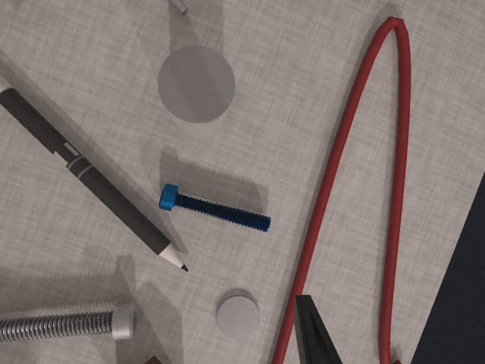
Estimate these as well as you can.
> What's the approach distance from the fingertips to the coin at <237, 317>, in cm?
4.9 centimeters
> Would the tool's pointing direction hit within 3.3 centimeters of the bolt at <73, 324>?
no
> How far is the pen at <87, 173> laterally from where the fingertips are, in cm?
3.5 centimeters to the left
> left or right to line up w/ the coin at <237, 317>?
right
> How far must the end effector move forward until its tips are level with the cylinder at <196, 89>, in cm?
4.3 centimeters
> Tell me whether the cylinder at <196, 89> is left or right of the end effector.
right
